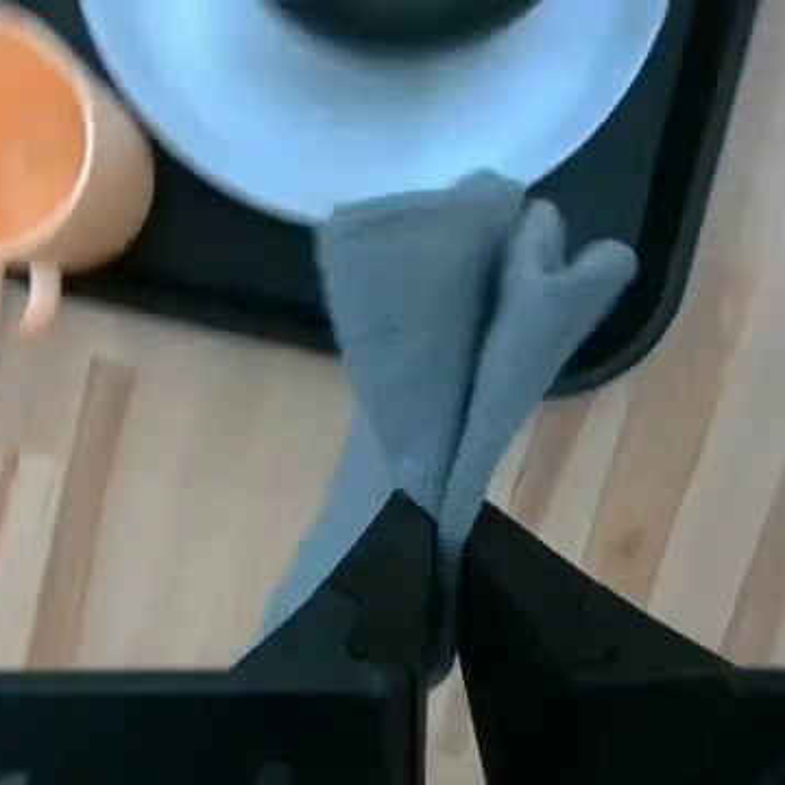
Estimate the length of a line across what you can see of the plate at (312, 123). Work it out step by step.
Physical size ≈ 21.6 cm
Opposite edges: (138, 111), (611, 111)
Size in pixels = 611 − 138 = 473 px
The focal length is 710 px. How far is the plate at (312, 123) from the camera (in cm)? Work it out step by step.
Depth = focal length × physical size ÷ size in pixels = 710 × 21.6 ÷ 473 = 32.4 cm
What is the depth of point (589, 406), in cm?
35.4
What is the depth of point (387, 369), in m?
0.082
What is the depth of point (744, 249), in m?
0.347
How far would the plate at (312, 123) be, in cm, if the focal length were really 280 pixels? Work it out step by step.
Depth = focal length × physical size ÷ size in pixels = 280 × 21.6 ÷ 473 = 12.8 cm
